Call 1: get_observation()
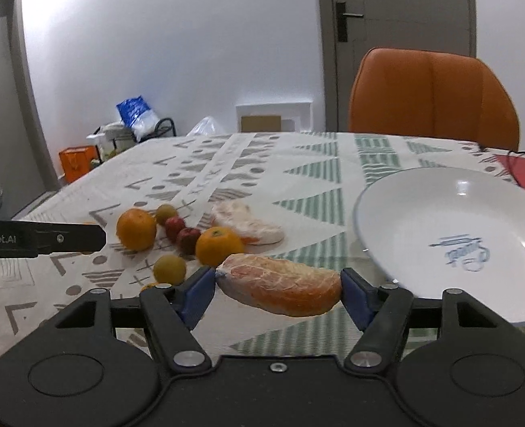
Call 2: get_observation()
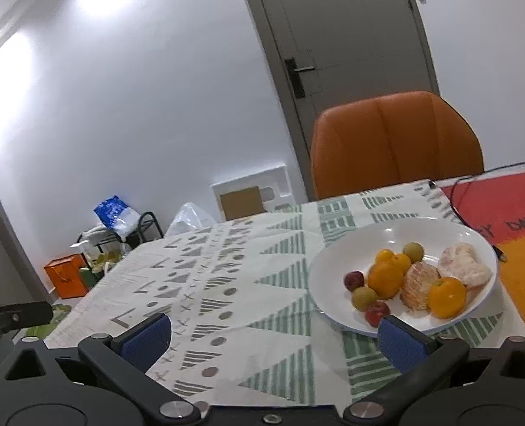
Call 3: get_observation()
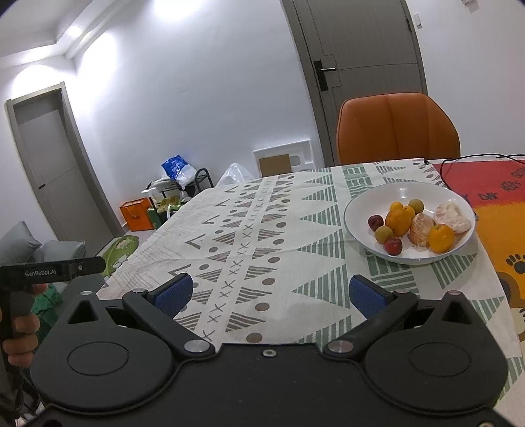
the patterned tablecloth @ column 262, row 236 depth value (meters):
0.433
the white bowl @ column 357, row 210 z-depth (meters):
0.375
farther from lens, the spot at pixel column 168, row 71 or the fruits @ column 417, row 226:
spot at pixel column 168, row 71
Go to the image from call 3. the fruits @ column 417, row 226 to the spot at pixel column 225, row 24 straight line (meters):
1.911
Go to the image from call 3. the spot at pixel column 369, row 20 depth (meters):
1.174
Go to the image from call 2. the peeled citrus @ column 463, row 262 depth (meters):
0.282
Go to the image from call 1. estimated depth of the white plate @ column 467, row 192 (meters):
0.255
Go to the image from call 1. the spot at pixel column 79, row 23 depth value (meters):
1.651
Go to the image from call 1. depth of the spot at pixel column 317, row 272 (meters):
0.133
